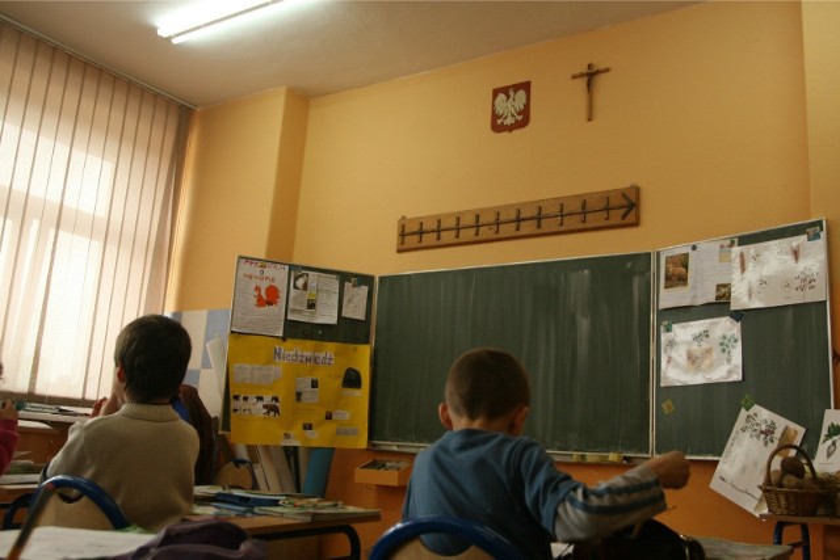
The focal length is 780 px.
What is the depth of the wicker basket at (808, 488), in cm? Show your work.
Edges: (760, 489), (836, 489)
Physical span ≈ 27.5 cm
Apparent span = 836 − 760 = 76 px
Depth = focal length × physical span / apparent span = 780 × 27.5 / 76 = 282.2 cm
